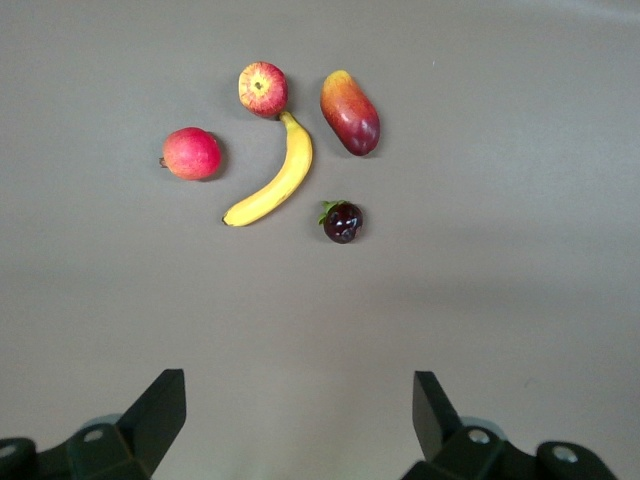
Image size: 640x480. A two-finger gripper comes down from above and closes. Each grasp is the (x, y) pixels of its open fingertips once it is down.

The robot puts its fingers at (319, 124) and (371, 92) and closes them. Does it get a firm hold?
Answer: Yes

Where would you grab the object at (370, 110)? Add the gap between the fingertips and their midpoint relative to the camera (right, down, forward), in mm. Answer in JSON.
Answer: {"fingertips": [[325, 132], [374, 97]], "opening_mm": 86, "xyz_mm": [38, -186, 557]}

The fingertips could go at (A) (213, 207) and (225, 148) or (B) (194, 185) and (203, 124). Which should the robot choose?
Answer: B

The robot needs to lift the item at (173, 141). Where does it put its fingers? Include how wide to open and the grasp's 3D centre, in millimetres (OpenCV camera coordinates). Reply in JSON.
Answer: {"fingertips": [[190, 185], [198, 123]], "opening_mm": 90, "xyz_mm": [-189, -131, 565]}

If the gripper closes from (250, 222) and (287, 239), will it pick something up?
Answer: No

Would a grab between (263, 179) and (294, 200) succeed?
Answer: Yes

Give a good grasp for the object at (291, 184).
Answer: [[268, 175], [302, 194]]

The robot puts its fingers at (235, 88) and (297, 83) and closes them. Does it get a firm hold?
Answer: Yes

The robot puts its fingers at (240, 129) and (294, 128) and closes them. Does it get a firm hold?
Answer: No

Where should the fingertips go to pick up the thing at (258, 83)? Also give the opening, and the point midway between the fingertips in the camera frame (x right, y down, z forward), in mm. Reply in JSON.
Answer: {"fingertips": [[243, 114], [289, 70]], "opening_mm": 90, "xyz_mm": [-81, -216, 549]}

